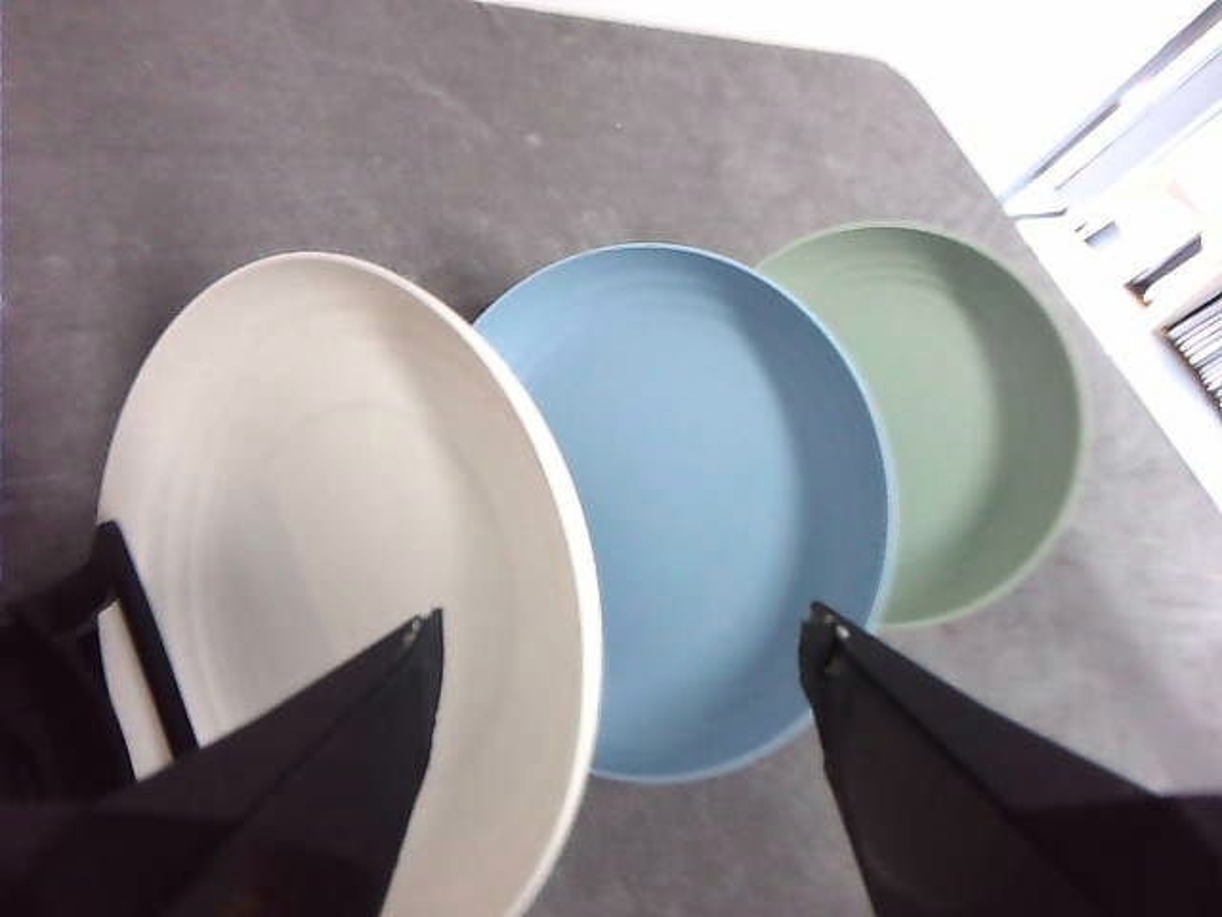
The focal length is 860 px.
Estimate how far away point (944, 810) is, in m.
0.089
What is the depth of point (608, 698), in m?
0.340
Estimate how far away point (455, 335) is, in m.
0.216
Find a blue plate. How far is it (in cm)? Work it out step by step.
Pixel: (711, 419)
Endpoints: (643, 245), (775, 746)
Size in pixels = √((775 − 643)² + (746 − 245)²) = 518 px
Real size ≈ 18.9 cm
Depth = focal length × real size ÷ size in pixels = 860 × 18.9 ÷ 518 = 31.4 cm
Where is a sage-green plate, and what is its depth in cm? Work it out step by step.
Pixel: (965, 363)
Endpoints: (884, 225), (1011, 587)
Size in pixels = √((1011 − 884)² + (587 − 225)²) = 384 px
Real size ≈ 18.1 cm
Depth = focal length × real size ÷ size in pixels = 860 × 18.1 ÷ 384 = 40.5 cm
